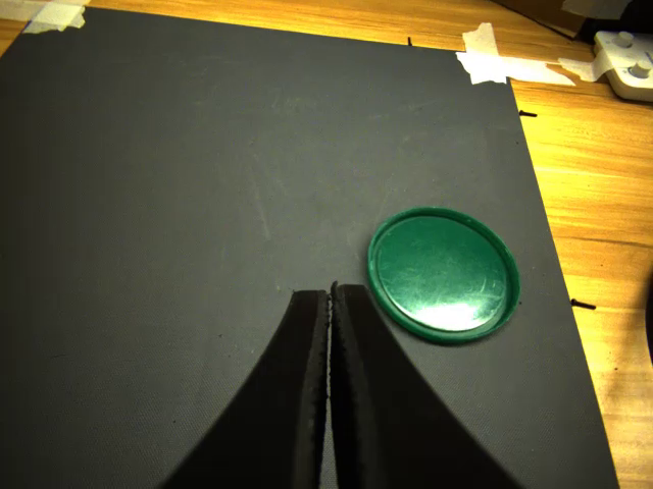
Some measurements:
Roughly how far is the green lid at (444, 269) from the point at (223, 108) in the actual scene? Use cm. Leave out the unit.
16.7
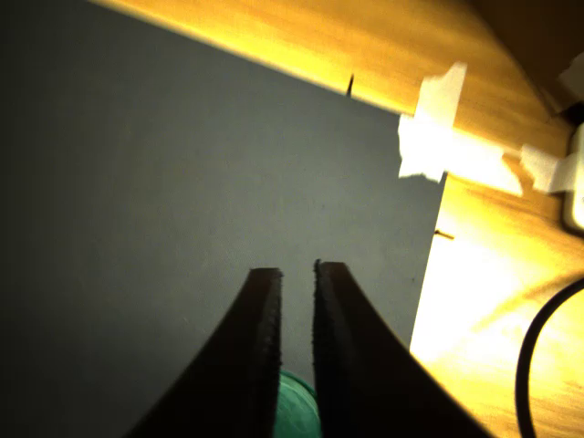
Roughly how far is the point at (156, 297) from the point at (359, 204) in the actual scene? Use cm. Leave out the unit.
10.8
